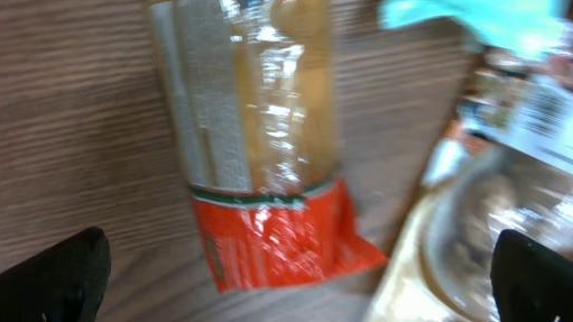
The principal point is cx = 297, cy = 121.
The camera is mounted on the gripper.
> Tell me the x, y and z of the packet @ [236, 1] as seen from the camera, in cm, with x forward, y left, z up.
[12.8, 2.1, 4.2]
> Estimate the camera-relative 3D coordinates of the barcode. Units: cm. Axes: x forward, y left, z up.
[17.4, -12.1, 0.8]
